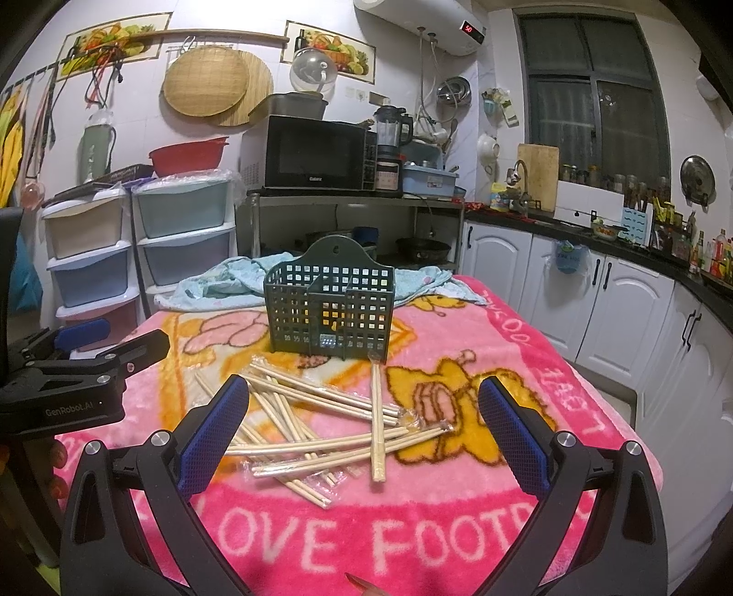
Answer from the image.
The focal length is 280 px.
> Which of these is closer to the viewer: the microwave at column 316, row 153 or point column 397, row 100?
The closer one is the microwave at column 316, row 153.
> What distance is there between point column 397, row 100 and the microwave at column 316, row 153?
approx 38.2in
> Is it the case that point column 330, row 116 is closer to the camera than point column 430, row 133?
Yes.
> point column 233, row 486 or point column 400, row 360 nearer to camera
Point column 233, row 486 is nearer the lens.
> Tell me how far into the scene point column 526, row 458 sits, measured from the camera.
2.6in or so.
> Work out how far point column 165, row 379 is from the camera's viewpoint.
12.2in or so.
